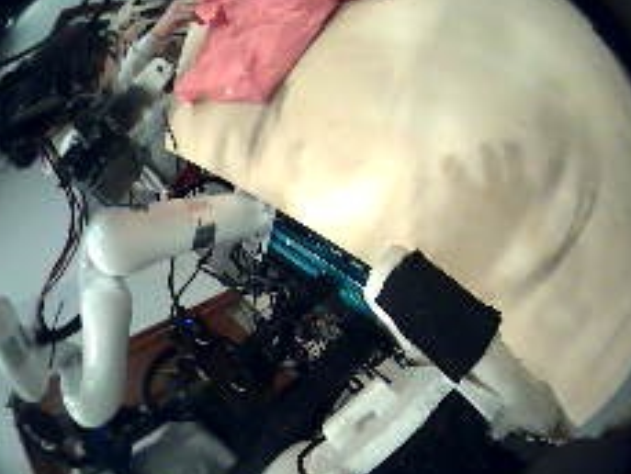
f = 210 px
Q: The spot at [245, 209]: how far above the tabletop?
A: around 0 mm
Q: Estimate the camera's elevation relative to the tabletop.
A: around 253 mm
